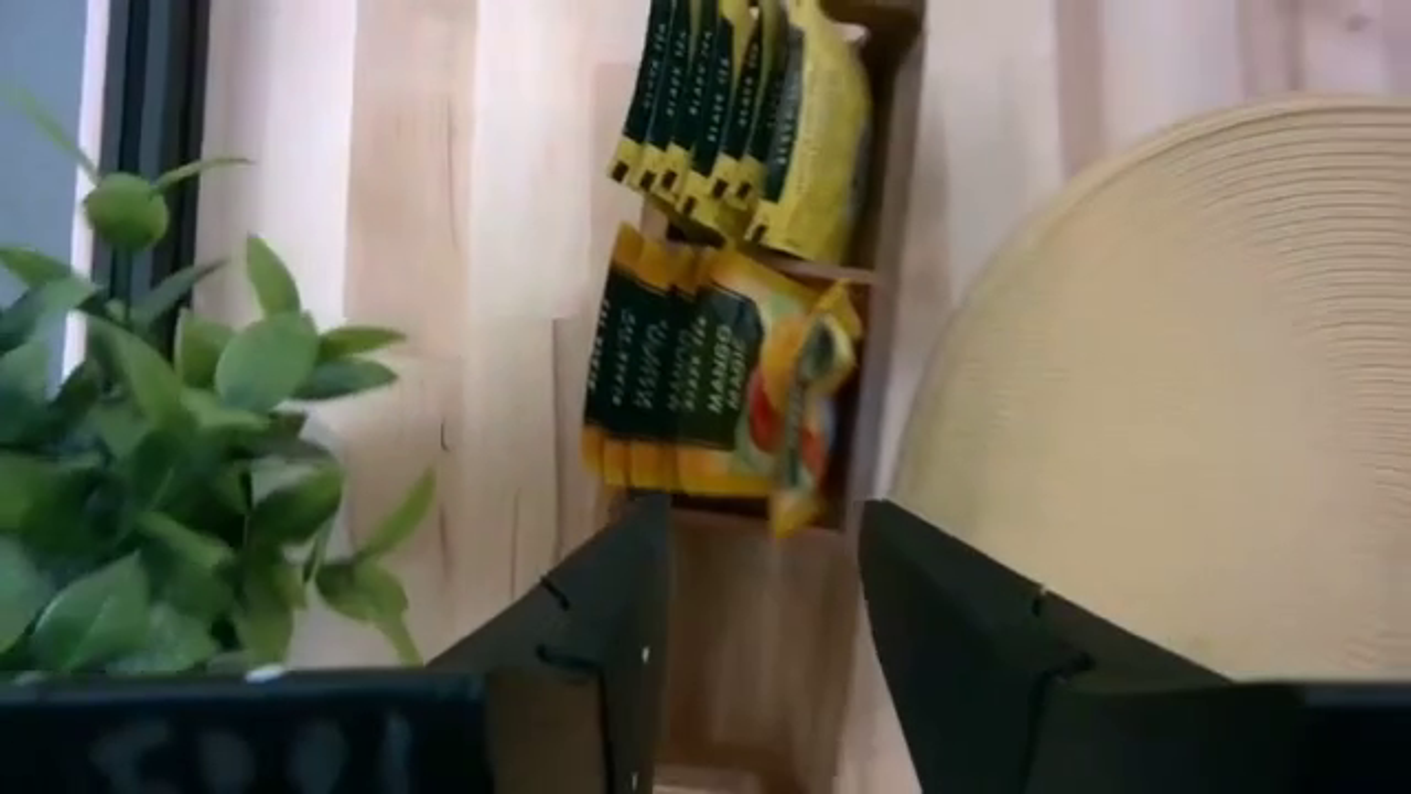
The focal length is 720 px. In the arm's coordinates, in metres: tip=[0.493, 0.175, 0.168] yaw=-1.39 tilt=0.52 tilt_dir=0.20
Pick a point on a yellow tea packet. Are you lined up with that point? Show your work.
Yellow tea packet: pixel (810, 356)
Where the gripper would land: (749, 529)
Error right in the picture ≈ 0.016 m
Error up in the picture ≈ 0.047 m
Picture right, in the arm's axes = (cos(yaw), sin(yaw)) = (cos(-1.39), sin(-1.39)) = (0.180, -0.984)
Picture up, in the arm's axes = (-sin(yaw), cos(yaw)) = (0.984, 0.180)
Move = error right × picture right + error up × picture up = 0.016 × (0.180, -0.984) + 0.047 × (0.984, 0.180) = (0.049, -0.007) m
New position = tip + move = (0.493, 0.175) + (0.049, -0.007) = (0.542, 0.168) m
Distance to move = √(0.049² + (-0.007)²) = 0.049 m
Lined up (within 0.02 m)? 0.049 ≥ 0.02, so no
